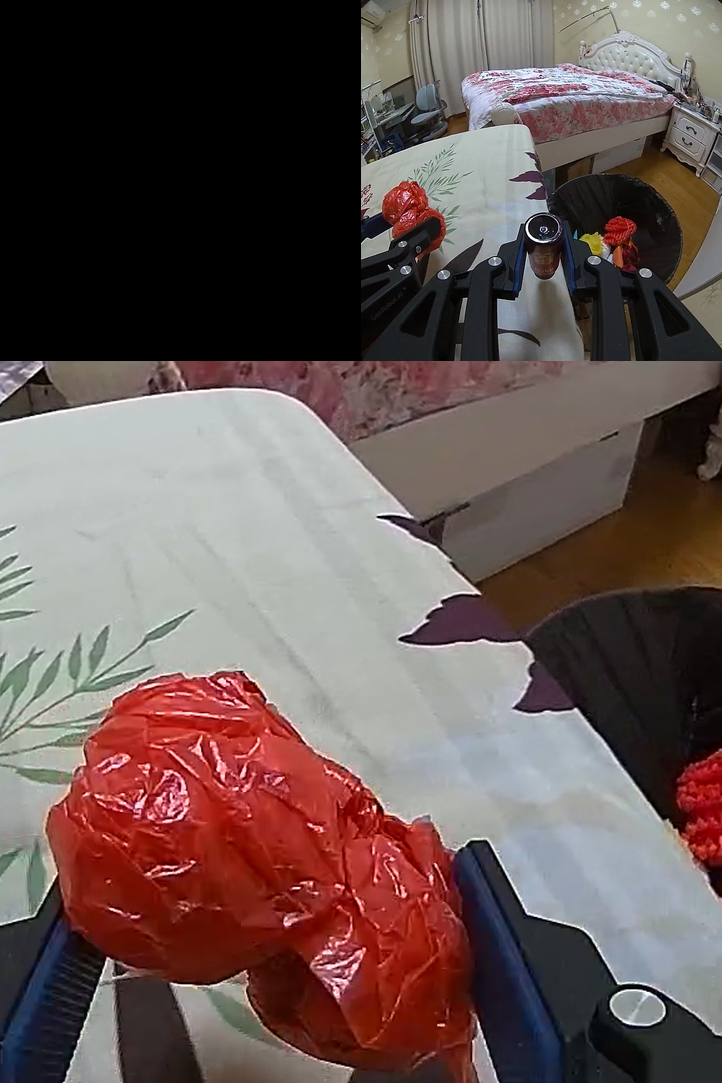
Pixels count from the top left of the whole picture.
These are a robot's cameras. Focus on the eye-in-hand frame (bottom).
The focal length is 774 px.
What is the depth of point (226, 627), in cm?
25.4
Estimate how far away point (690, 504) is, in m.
1.615
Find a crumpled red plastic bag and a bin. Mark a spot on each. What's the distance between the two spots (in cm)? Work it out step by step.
Crumpled red plastic bag: at (257, 872), depth ≈ 9.1 cm
Bin: at (694, 664), depth ≈ 40.3 cm
Offset across the image ≈ 24.2 cm
Depth offset = 40.3 - 9.1 = 31.2 cm
Total distance = √(offset across the image² + depth offset²) = √(24.2² + 31.2²) = 39.5 cm
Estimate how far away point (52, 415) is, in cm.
37.8
